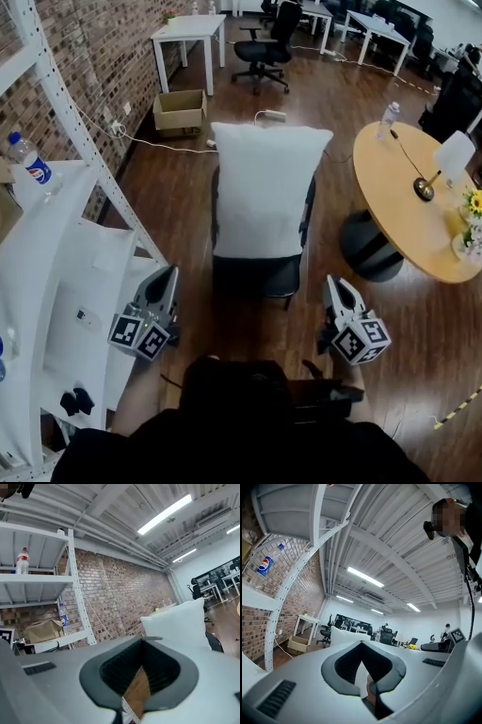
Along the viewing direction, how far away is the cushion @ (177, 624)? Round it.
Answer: about 0.4 m
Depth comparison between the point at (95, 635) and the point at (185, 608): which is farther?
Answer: the point at (95, 635)
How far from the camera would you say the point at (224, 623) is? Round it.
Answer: about 1.4 m
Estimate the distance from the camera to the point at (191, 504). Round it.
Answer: about 1.3 m
